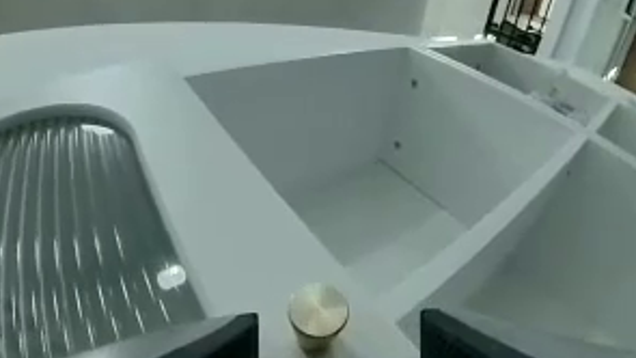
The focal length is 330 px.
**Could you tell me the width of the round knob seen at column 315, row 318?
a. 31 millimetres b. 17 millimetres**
b. 17 millimetres

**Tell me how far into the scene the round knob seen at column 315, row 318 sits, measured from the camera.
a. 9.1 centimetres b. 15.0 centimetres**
a. 9.1 centimetres

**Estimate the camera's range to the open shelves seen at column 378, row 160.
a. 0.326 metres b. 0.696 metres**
b. 0.696 metres

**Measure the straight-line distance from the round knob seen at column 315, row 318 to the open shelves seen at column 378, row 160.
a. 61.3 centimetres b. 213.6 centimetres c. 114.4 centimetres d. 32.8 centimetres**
a. 61.3 centimetres

